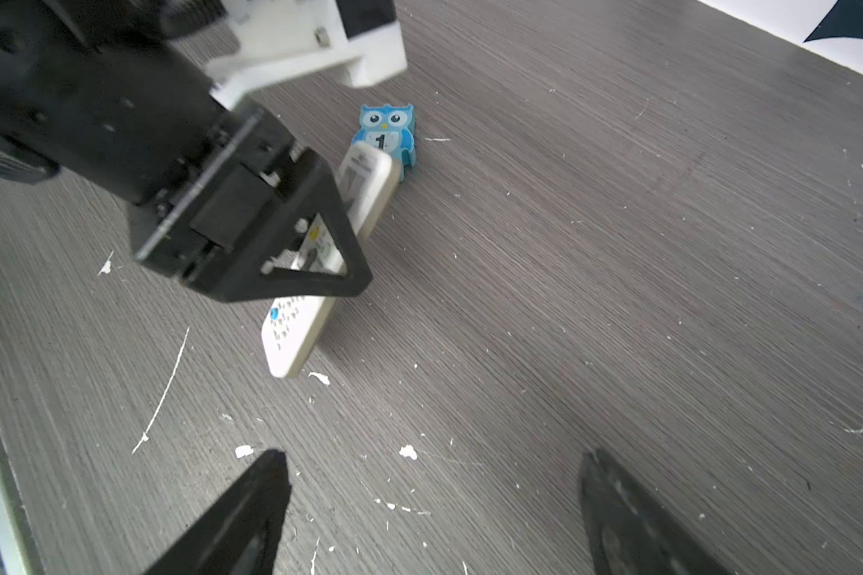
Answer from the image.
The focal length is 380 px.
lateral move to align with the remote control at pixel 293,339:
76 mm to the left
the remote control at pixel 293,339 approach depth from the gripper tips:
107 mm
